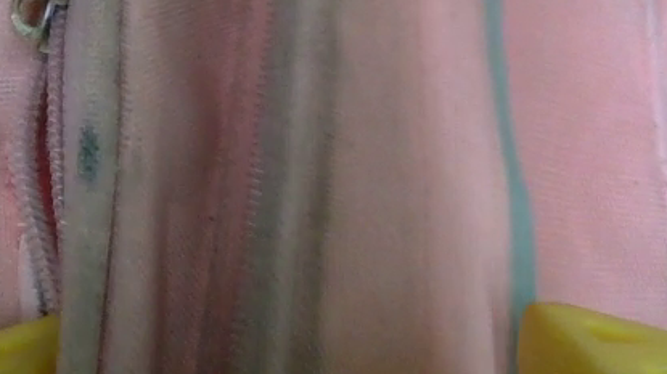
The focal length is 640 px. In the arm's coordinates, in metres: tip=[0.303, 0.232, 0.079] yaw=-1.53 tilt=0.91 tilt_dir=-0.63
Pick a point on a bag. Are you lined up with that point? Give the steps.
Bag: at (417, 36)
Spot straight below the gripper: (301, 340)
Offset right in the picture ≈ 0.023 m
Offset up in the picture ≈ 0.050 m
Picture right, in the arm's axes = (cos(yaw), sin(yaw)) = (cos(-1.53), sin(-1.53)) = (0.041, -0.999)
Picture up, in the arm's axes = (-sin(yaw), cos(yaw)) = (0.999, 0.041)
Move = offset right * picture right + offset up * picture up = 0.023 * (0.041, -0.999) + 0.050 * (0.999, 0.041) = (0.051, -0.021) m
Goal = tip + move = (0.303, 0.232) + (0.051, -0.021) = (0.354, 0.211) m
Distance to move = sqrt(0.051^2 + (-0.021)^2) = 0.055 m
Lined up (within 0.02 m)? 0.055 >= 0.02, so no
